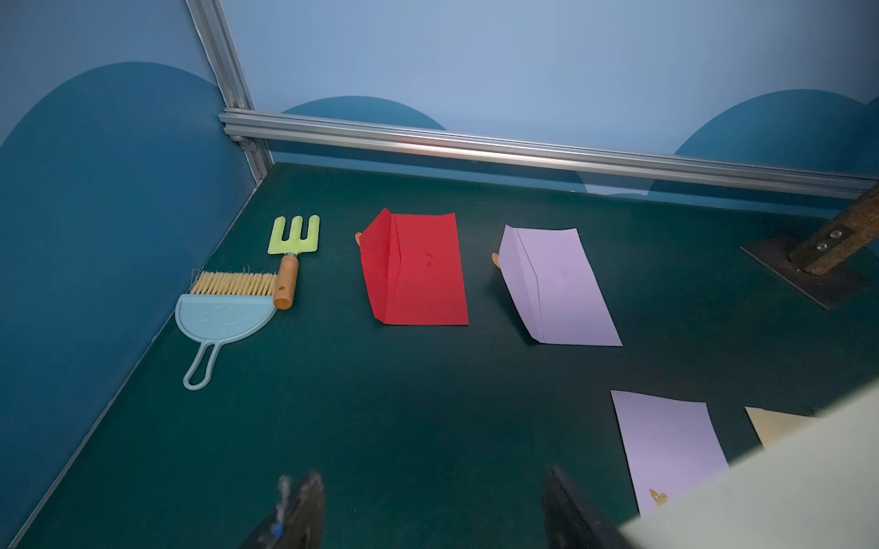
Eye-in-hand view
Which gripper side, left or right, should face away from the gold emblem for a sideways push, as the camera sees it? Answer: left
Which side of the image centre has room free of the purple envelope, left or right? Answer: left
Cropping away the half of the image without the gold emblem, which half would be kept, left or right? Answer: right
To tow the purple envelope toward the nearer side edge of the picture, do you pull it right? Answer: yes
